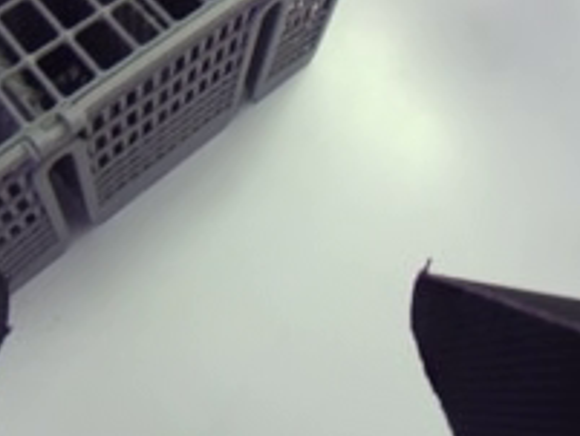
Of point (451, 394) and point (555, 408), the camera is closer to point (555, 408).
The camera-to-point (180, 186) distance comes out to 305 mm.
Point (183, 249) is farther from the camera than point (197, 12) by 100 mm.
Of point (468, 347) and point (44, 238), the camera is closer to point (468, 347).
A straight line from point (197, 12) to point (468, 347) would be 143 mm long.
